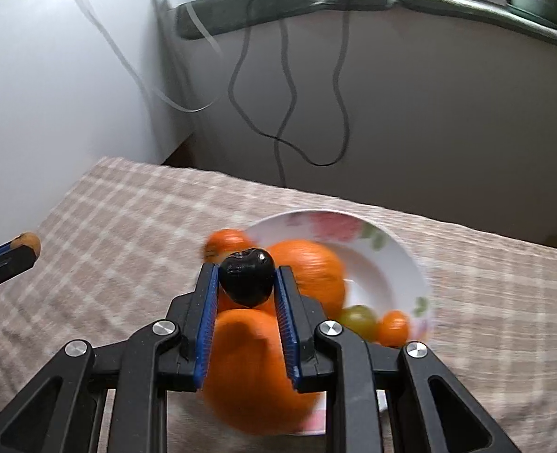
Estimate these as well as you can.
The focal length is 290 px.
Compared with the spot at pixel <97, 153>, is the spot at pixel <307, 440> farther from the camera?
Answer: No
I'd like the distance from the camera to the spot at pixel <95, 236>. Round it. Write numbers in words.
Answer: Thirty centimetres
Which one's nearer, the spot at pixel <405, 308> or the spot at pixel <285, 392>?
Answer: The spot at pixel <285, 392>
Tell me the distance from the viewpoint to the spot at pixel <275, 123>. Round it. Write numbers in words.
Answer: Fifty-six centimetres
